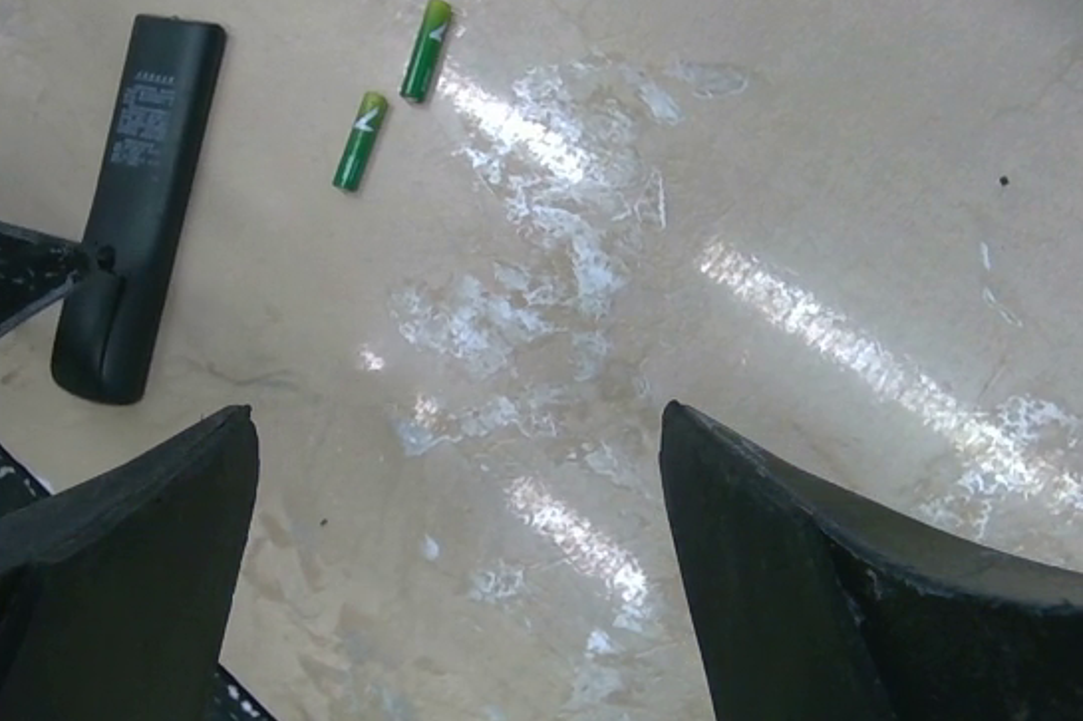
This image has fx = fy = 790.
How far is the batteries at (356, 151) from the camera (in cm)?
33.6
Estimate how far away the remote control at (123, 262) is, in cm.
36.6
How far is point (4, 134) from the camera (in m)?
0.40
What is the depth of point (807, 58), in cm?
29.4
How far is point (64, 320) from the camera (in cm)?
36.3
